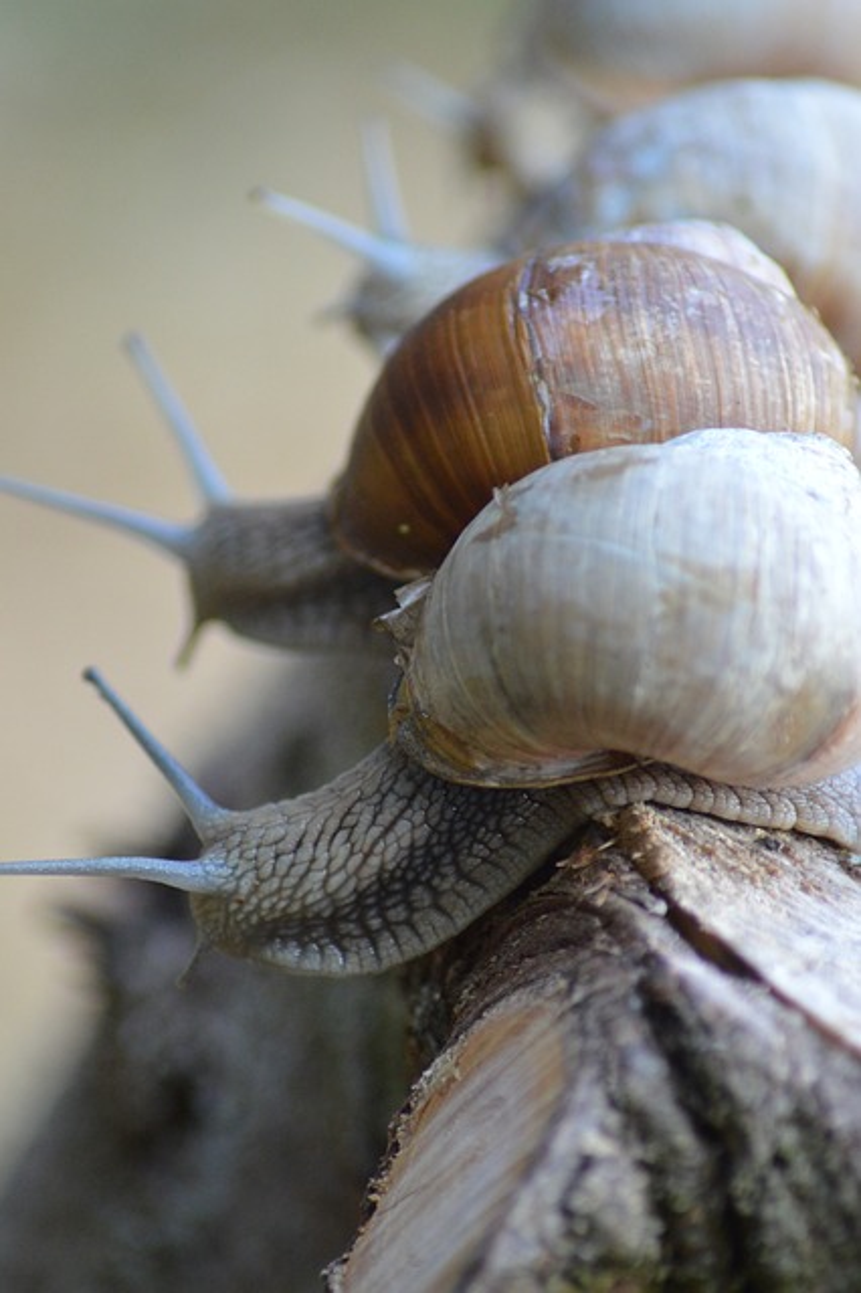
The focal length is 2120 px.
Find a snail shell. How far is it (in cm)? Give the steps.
Location: (570, 382)
Endpoints: (336, 483), (801, 306)
Apparent size = sqrt((801 - 336)^2 + (483 - 306)^2) = 498 px
Real size ≈ 3.9 cm
Distance from the camera = focal length * real size / apparent size = 2120 * 3.9 / 498 = 16.6 cm
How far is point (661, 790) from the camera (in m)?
0.16
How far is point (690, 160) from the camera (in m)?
0.21
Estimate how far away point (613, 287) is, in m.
0.17
